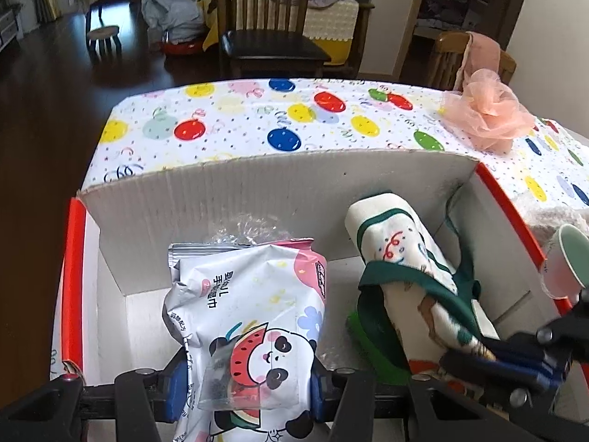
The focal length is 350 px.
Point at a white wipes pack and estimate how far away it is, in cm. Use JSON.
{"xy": [248, 315], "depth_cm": 12.9}
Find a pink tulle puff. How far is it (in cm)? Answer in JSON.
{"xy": [484, 116], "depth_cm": 37.0}
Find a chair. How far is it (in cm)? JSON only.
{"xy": [267, 24], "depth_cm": 138.2}
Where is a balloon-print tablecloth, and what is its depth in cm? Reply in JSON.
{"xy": [248, 121], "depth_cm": 38.6}
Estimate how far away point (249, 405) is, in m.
0.111
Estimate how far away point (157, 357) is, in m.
0.234
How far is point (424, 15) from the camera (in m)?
2.293
